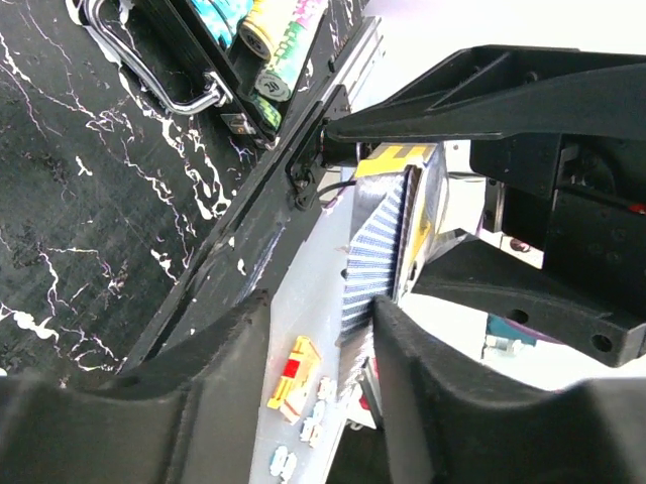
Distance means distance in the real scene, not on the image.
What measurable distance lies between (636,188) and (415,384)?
0.476 feet

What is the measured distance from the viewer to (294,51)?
1.396ft

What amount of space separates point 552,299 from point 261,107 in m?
0.300

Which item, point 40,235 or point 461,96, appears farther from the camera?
point 40,235

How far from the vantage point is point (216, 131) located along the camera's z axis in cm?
40.4

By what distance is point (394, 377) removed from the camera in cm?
9.8

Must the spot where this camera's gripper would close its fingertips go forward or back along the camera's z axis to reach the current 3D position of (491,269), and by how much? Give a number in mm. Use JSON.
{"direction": "forward", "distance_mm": 49}

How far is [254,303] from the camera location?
127 millimetres

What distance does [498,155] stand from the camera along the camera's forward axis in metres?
0.204

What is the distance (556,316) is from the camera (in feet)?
0.585

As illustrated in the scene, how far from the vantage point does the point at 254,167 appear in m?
0.468

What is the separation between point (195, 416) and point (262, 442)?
0.554 metres

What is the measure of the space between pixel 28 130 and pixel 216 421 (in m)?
0.248

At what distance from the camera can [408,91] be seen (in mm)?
187

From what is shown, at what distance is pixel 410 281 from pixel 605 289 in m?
0.080

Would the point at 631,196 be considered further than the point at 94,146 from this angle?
No

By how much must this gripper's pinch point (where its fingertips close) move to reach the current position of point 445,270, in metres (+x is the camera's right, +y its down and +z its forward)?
(0.058, -0.006, 0.049)

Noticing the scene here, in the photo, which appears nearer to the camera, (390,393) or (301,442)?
(390,393)

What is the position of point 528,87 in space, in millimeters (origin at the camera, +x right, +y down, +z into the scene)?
(69, -52, 147)

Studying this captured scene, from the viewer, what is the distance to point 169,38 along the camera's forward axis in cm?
31.6

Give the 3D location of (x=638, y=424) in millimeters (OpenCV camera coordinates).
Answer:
(23, 13, 32)

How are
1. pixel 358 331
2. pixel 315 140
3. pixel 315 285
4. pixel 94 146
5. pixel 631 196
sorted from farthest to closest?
pixel 315 285 → pixel 315 140 → pixel 94 146 → pixel 631 196 → pixel 358 331

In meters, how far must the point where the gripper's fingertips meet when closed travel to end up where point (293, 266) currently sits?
0.428

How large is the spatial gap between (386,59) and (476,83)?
0.688 meters

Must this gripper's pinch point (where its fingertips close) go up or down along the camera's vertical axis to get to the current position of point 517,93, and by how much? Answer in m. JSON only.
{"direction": "up", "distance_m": 0.070}

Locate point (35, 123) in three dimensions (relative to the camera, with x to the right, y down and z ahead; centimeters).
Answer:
(-16.8, -6.9, 25.3)

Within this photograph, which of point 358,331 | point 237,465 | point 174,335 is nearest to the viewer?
point 237,465
